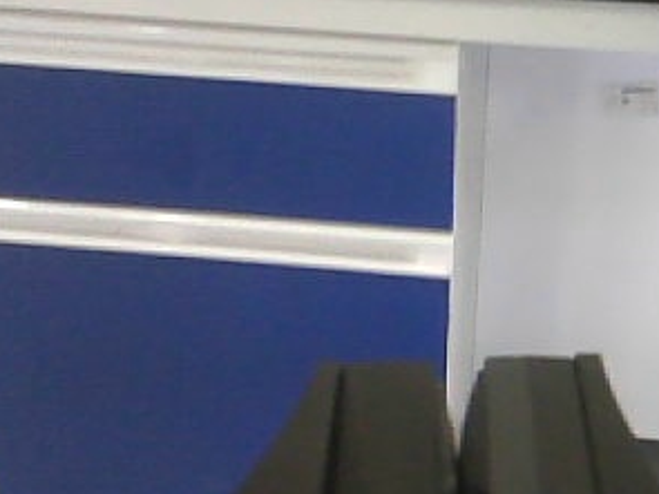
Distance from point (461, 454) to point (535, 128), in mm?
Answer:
991 mm
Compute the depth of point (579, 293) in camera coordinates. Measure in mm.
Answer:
1170 mm
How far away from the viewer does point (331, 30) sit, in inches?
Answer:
26.1 in
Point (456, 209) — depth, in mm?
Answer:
742 mm
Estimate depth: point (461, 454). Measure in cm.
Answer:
10.7 cm
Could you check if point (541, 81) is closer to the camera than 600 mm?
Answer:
Nope
